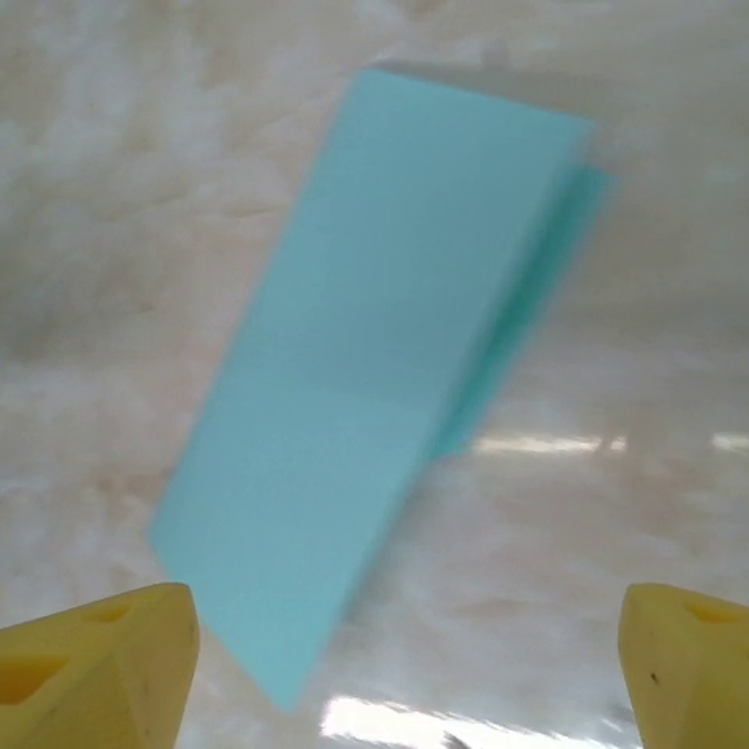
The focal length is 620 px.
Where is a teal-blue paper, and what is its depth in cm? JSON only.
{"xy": [408, 280], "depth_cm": 20.6}
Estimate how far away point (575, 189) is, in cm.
18.9
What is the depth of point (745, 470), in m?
0.169
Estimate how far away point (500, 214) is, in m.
0.196
